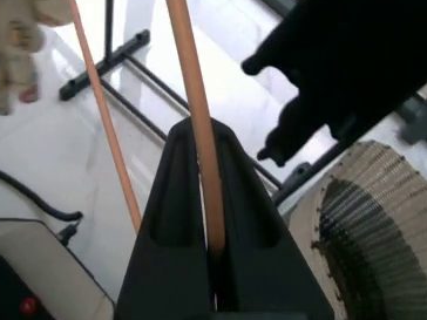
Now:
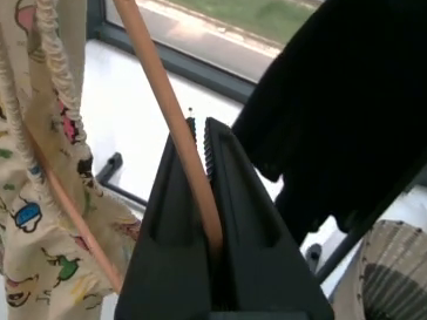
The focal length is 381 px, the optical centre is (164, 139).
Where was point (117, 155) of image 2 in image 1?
[146, 32]
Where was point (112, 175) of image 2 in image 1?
[137, 49]
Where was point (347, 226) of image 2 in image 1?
[340, 135]
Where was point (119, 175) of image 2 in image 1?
[144, 51]
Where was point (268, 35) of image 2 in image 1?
out of view
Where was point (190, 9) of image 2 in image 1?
out of view
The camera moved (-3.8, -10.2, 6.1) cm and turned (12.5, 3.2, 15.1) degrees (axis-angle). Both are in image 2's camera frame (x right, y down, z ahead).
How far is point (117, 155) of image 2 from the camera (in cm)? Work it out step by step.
Same point in image 1: (146, 32)
Lens distortion: small
Without the rotation = (146, 32) rotated by (-12.5, -3.2, -15.1) degrees = (110, 127)
Disparity in y = 127 - 155 = -28 px
Pixels from centre = 127 - 139 = -12 px
Depth = (focal length * move down - pixels from centre * move ahead) / disparity = (381 * (-10.2) - (-12) * 6.1) / (-28) = (-3886.2 - (-73.2)) / (-28) = -3813 / (-28) = 136.2 cm
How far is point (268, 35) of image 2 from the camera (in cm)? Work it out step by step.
Same point in image 1: out of view, so can't triangulate
Depth by eye ≈ 146.8 cm
